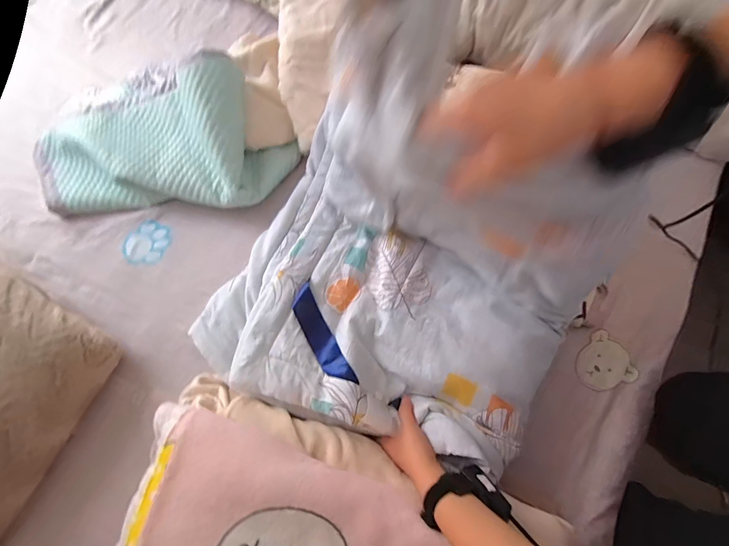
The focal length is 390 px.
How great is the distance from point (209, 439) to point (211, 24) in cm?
100.0

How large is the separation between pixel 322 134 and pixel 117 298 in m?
0.499

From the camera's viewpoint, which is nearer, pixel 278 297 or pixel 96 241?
pixel 278 297

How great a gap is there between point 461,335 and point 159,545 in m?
0.472

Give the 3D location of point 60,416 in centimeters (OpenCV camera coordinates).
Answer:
(-47.4, 22.3, 60.1)

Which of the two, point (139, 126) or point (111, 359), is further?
point (139, 126)

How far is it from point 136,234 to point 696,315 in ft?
4.396

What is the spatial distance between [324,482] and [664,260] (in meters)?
0.723

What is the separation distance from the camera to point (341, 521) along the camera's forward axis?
0.449 metres

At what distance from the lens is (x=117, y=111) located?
2.650ft

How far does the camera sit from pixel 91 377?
62.9 cm

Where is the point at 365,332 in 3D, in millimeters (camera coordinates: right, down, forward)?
(1, 94, 613)

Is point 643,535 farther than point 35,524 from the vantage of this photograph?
No

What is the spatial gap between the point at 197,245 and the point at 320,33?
1.625ft

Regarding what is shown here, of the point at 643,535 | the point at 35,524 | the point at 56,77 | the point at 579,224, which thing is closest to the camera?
the point at 579,224

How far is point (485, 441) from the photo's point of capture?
0.545 m

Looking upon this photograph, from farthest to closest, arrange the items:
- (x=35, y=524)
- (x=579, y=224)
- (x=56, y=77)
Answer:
(x=56, y=77) > (x=35, y=524) > (x=579, y=224)

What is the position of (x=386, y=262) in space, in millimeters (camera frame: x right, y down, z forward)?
(37, -18, 659)

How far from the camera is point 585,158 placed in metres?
0.289

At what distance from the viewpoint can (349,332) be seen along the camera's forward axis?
0.602 metres

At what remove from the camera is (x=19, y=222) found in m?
0.809

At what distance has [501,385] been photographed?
0.564 m

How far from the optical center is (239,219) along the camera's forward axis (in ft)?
2.667
